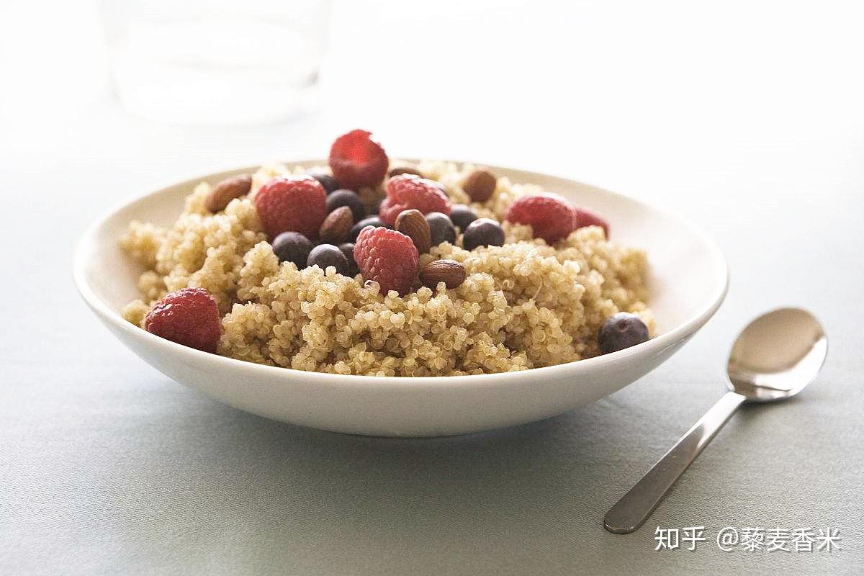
The red raspberry at (186, 319) is roughly 2.3 cm across.
A ruler laid along the cooked quinoa would read about 16.3 cm.
The real-world length of the bowl rim comes to approximately 18.7 cm.
Measured along its longest side, the white bowl at (416, 399) is about 17.5 cm.
